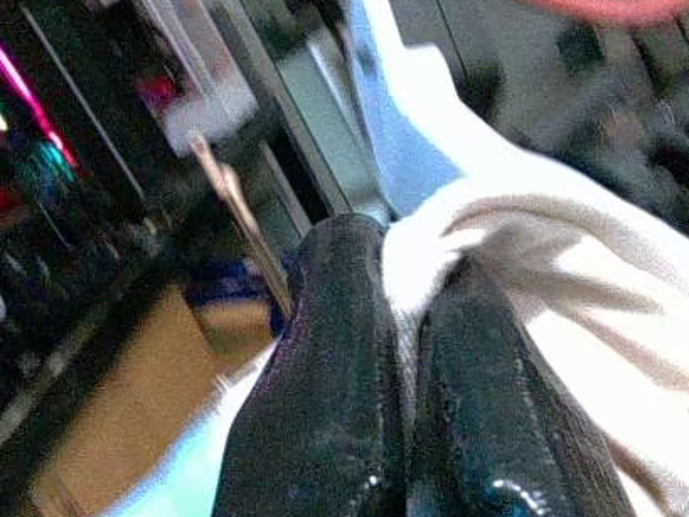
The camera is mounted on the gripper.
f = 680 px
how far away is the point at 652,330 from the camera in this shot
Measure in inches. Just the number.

3.9

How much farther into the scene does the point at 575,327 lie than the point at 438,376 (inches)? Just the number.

1.4

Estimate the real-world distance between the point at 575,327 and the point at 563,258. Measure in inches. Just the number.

0.5

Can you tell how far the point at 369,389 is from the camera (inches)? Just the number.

2.5

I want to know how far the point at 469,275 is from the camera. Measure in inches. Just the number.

3.2

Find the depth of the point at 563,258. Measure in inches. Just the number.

3.9

